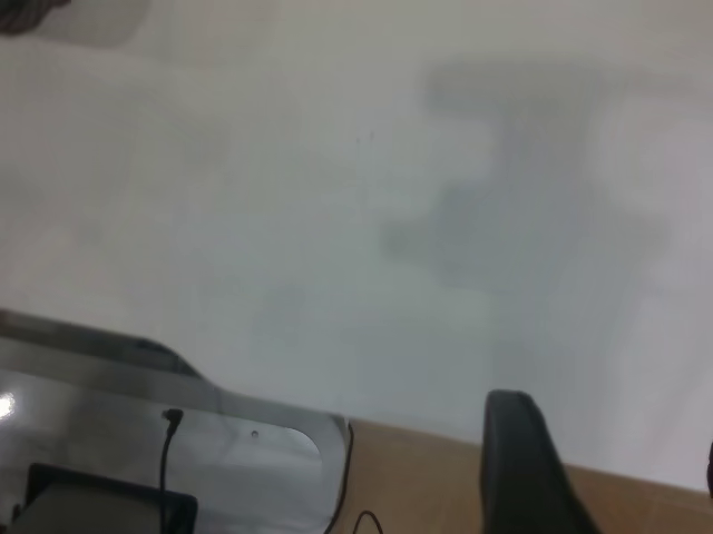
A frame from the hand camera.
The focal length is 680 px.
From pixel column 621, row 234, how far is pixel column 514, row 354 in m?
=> 0.094
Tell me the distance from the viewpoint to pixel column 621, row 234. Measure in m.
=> 0.397
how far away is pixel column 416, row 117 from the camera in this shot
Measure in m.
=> 0.387
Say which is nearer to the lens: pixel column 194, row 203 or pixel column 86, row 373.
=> pixel column 194, row 203
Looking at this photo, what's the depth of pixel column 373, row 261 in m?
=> 0.408
